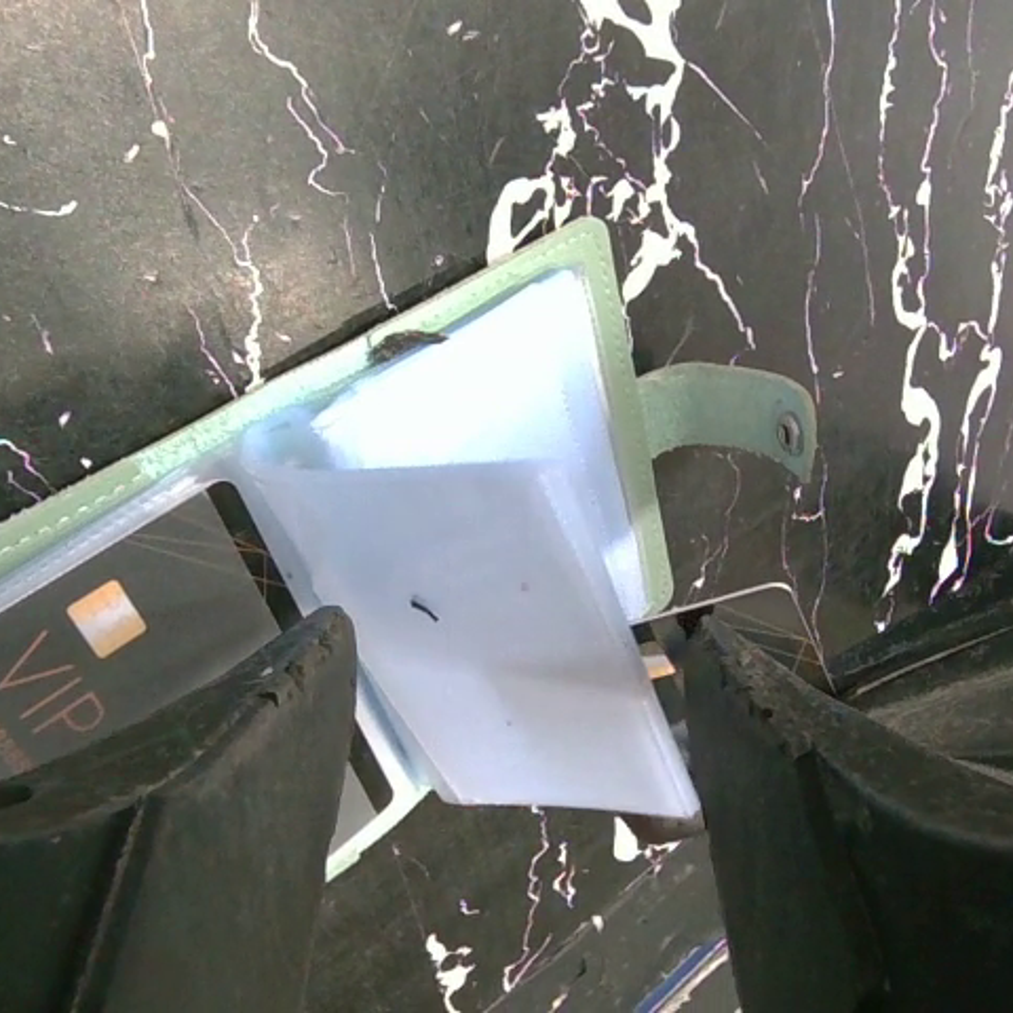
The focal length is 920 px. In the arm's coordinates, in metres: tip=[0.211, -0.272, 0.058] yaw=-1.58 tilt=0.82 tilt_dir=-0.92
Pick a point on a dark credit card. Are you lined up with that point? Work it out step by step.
Dark credit card: pixel (153, 617)
Where the gripper would land if it went straight down: (515, 623)
Offset right in the image ≈ -0.046 m
Offset up in the image ≈ 0.003 m
Image right, in the arm's axes = (cos(yaw), sin(yaw)) = (cos(-1.58), sin(-1.58)) = (-0.009, -1.000)
Image up, in the arm's axes = (-sin(yaw), cos(yaw)) = (1.000, -0.009)
Move = offset right * image right + offset up * image up = -0.046 * (-0.009, -1.000) + 0.003 * (1.000, -0.009) = (0.003, 0.046) m
Target = tip + move = (0.211, -0.272) + (0.003, 0.046) = (0.214, -0.226) m
Length of the move = sqrt(0.003^2 + 0.046^2) = 0.046 m
Lined up (within 0.02 m)? 0.046 >= 0.02, so no
